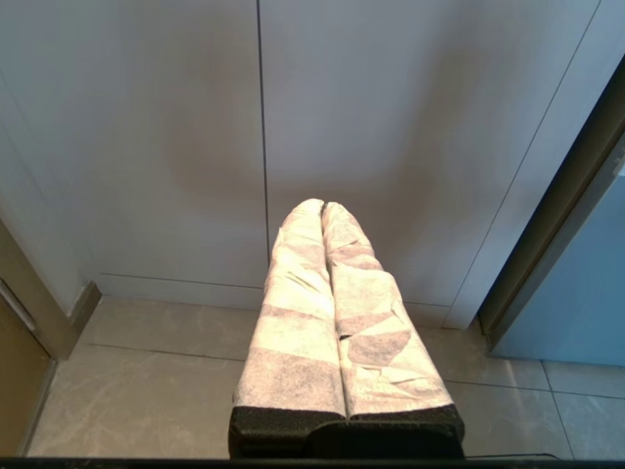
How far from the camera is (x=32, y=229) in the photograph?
83.4cm

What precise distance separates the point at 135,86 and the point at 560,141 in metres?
0.71

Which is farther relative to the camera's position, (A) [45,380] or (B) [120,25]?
(A) [45,380]

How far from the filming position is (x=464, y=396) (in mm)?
1026

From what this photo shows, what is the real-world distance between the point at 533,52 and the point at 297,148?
0.39 metres

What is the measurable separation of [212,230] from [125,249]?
0.785 ft

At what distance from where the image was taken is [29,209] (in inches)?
32.35

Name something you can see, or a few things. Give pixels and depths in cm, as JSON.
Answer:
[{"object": "tiled floor", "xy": [160, 391], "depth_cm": 98.3}]

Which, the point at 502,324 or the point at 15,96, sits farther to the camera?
the point at 502,324

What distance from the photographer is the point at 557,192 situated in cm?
82.8

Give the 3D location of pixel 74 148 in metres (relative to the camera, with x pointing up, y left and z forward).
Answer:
(0.165, 0.455, 0.779)

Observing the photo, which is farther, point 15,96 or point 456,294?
point 456,294

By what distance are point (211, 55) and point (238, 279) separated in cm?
57.3

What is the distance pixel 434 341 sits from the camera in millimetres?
1123

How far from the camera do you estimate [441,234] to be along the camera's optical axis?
90.7 centimetres

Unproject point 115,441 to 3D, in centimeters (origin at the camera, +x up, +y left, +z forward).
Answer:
(-45.5, 43.4, 89.3)

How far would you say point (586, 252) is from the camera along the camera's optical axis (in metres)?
0.80

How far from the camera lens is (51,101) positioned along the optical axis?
2.320ft
